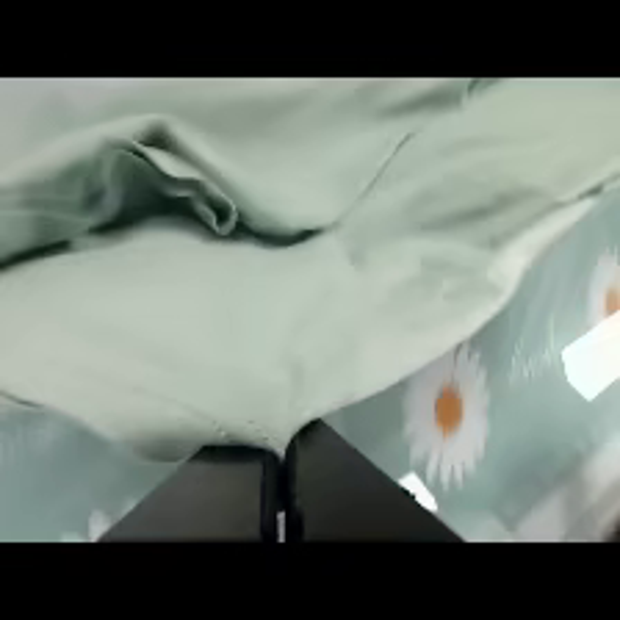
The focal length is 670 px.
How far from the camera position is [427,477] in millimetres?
551

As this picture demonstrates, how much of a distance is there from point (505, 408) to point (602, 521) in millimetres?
212

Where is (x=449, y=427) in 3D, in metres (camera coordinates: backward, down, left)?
(-0.572, 0.092, -0.138)

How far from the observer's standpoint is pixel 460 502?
0.575m

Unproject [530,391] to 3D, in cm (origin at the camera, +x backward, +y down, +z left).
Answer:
(-64.7, 6.9, -23.4)

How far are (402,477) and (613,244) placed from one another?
0.415 metres

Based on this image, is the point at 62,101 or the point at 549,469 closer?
the point at 62,101

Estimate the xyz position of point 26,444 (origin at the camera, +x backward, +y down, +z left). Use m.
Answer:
(-0.361, 0.067, 0.143)

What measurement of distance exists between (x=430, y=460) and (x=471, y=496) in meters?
0.065

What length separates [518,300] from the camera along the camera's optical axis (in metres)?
0.639

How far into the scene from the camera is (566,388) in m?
0.685

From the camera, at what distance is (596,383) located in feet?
2.371

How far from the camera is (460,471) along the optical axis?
0.578 meters

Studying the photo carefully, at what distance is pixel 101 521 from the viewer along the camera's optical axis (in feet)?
1.248

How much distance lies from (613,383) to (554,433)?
0.131 meters

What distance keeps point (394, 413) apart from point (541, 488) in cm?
22.1

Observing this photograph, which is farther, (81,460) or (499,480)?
(499,480)

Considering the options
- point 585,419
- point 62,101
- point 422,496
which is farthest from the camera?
point 585,419

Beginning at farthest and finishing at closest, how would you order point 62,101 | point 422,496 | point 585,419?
point 585,419
point 422,496
point 62,101

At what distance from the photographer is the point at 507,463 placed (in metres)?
0.620

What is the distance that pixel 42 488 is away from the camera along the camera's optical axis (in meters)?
0.363

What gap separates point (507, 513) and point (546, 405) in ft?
0.388

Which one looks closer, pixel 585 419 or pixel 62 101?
pixel 62 101
